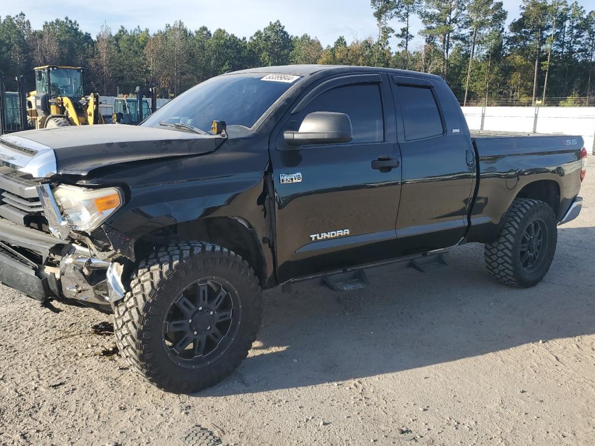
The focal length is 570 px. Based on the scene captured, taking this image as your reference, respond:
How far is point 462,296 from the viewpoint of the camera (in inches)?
216

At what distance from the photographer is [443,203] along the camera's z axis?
4811mm

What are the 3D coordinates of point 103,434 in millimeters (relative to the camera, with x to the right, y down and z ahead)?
(-1017, 1108, 2959)

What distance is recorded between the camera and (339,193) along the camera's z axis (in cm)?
401

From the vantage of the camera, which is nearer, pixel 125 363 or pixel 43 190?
pixel 43 190

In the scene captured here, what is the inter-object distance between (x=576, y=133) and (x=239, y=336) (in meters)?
29.7

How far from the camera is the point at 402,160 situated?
4.43 metres

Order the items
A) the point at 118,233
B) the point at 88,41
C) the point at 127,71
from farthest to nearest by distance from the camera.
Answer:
the point at 88,41 > the point at 127,71 > the point at 118,233

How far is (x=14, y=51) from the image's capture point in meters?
51.3

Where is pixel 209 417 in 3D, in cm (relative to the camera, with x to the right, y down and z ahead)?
(-50, 109, 319)

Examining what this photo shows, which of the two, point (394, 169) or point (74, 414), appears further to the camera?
point (394, 169)

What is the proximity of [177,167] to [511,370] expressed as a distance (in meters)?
2.64

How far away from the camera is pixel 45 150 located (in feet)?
10.5

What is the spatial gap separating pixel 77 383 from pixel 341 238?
6.56 ft

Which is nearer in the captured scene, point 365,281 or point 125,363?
point 125,363

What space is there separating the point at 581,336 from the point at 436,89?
2.35m

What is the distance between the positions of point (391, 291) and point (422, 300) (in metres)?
0.34

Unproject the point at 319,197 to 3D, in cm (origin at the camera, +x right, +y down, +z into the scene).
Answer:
(15, -18, 389)

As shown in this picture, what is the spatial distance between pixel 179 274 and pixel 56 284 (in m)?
0.71

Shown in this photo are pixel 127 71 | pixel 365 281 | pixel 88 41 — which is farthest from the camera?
pixel 88 41

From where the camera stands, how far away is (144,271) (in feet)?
10.4

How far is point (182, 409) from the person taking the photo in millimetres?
3256

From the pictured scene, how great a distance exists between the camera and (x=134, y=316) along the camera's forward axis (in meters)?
3.13
